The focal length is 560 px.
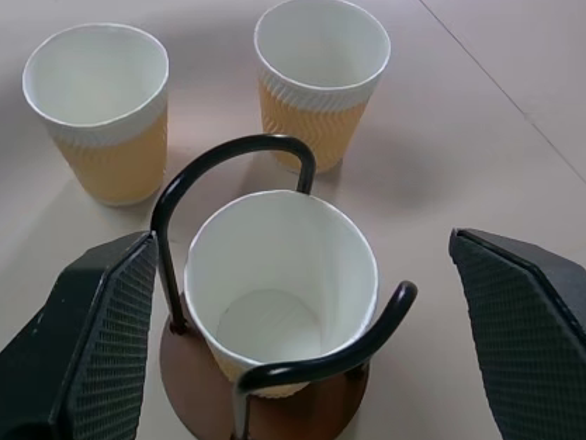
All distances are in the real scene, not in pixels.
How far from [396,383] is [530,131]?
0.206 m

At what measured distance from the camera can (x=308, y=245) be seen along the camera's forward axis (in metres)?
0.256

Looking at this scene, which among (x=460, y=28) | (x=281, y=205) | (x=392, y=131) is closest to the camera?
(x=281, y=205)

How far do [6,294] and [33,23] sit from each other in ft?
0.707

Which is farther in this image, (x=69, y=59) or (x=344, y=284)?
(x=69, y=59)

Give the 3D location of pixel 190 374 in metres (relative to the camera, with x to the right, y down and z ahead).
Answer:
(-0.051, 0.076, 0.274)

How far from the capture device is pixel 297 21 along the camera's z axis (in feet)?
1.035

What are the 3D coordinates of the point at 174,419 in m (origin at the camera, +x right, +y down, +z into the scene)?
(-0.058, 0.097, 0.271)

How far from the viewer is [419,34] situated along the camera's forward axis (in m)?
0.429

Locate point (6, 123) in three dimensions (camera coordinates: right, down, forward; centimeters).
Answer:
(-18.8, -6.4, 34.6)

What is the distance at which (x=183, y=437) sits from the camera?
0.877 ft

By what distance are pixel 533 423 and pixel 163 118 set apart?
0.805ft

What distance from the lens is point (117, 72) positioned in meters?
0.304

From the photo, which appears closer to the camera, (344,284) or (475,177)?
(344,284)

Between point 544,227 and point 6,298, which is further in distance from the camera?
point 544,227

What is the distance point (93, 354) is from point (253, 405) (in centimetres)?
21.9

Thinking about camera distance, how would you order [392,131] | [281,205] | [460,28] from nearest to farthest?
[281,205] < [392,131] < [460,28]

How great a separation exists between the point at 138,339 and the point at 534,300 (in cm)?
5.9

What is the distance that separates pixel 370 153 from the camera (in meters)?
0.365

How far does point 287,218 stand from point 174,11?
24.6 centimetres

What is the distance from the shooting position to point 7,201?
1.046 feet

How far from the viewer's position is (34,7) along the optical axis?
0.398 m

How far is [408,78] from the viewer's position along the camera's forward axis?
404 millimetres
